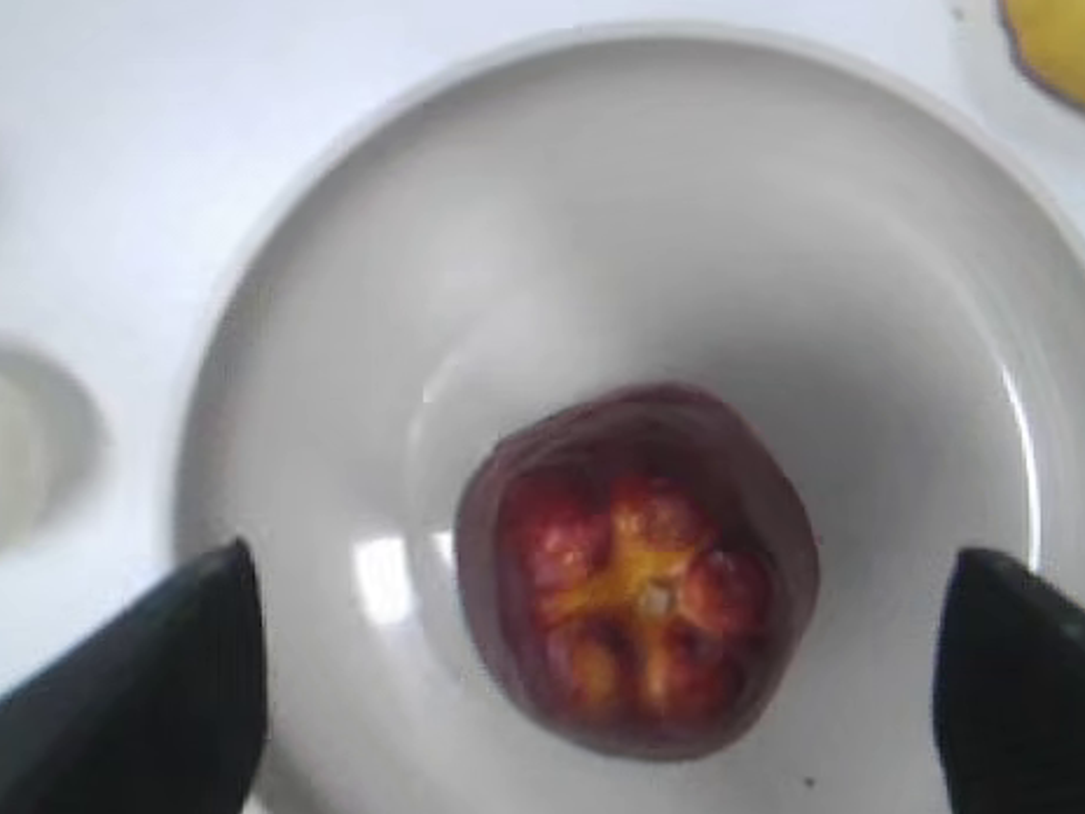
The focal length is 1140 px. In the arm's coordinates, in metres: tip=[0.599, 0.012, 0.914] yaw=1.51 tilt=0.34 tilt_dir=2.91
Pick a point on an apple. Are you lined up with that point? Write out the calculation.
Apple: at (637, 602)
Going straight down, the gripper lands at: (570, 523)
Offset right in the image ~ 0.010 m
Offset up in the image ~ -0.012 m
Image right, in the arm's axes = (cos(yaw), sin(yaw)) = (cos(1.51), sin(1.51)) = (0.061, 0.998)
Image up, in the arm's axes = (-sin(yaw), cos(yaw)) = (-0.998, 0.061)
Move = offset right * image right + offset up * image up = 0.010 * (0.061, 0.998) + (-0.012) * (-0.998, 0.061) = (0.013, 0.009) m
Goal = tip + move = (0.599, 0.012) + (0.013, 0.009) = (0.612, 0.021) m
Distance to move = sqrt(0.013**2 + 0.009**2) = 0.016 m
Lined up (within 0.02 m)? 0.016 < 0.02, so yes
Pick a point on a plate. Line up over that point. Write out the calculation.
Plate: at (1041, 342)
Going straight down, the gripper lands at: (570, 523)
Offset right in the image ~ 0.112 m
Offset up in the image ~ 0.028 m
Image right, in the arm's axes = (cos(yaw), sin(yaw)) = (cos(1.51), sin(1.51)) = (0.061, 0.998)
Image up, in the arm's axes = (-sin(yaw), cos(yaw)) = (-0.998, 0.061)
Move = offset right * image right + offset up * image up = 0.112 * (0.061, 0.998) + 0.028 * (-0.998, 0.061) = (-0.021, 0.113) m
Goal = tip + move = (0.599, 0.012) + (-0.021, 0.113) = (0.578, 0.125) m
Distance to move = sqrt((-0.021)**2 + 0.113**2) = 0.115 m
Lined up before the move (within 0.02 m)? 0.115 >= 0.02, so no
